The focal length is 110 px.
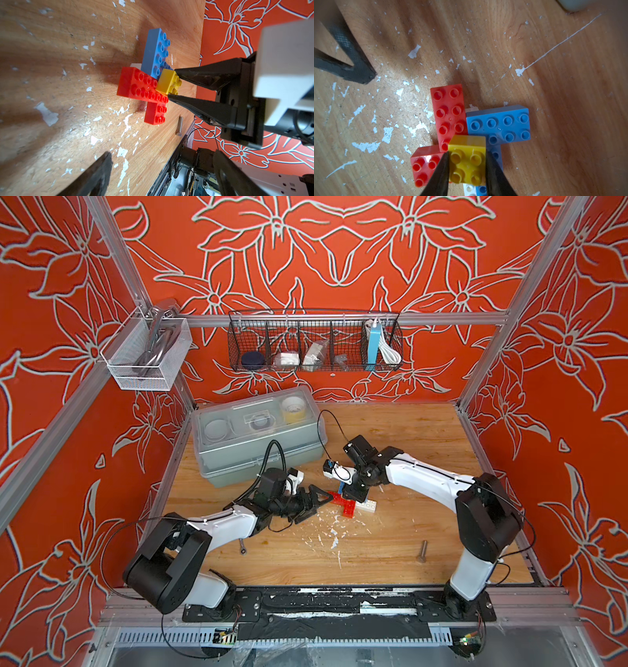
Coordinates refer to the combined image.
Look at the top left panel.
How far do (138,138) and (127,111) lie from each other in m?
0.062

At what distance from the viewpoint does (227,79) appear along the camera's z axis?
15.5 cm

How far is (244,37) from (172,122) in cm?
54.3

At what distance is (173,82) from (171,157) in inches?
12.61

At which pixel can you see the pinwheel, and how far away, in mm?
(140, 85), 128 mm

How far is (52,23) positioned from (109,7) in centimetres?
6.2

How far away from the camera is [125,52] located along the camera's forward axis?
0.151 metres

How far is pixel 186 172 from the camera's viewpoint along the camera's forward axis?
66.6cm

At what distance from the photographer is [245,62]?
14.1 cm

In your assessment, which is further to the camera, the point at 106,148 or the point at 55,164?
the point at 106,148

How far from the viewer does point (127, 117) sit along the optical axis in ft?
0.554

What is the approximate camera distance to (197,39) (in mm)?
489

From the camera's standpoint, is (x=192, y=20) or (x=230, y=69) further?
(x=192, y=20)

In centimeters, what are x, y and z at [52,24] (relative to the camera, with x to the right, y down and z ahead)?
(-8.2, -5.1, 8.5)

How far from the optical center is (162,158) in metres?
0.308

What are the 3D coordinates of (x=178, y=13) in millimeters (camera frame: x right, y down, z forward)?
(50, -195, 282)

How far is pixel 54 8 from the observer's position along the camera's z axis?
0.085 m

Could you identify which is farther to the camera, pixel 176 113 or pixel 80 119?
pixel 176 113
